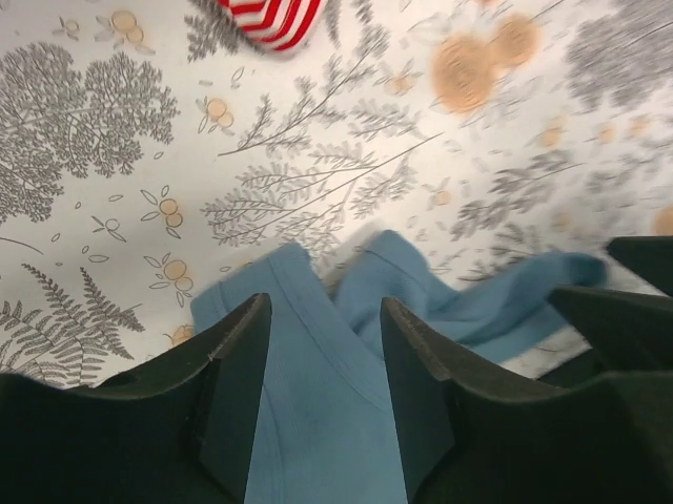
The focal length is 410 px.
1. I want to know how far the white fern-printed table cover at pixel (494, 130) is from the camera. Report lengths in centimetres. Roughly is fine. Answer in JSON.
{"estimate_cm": 27}
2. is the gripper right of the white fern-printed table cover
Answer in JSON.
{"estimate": false}
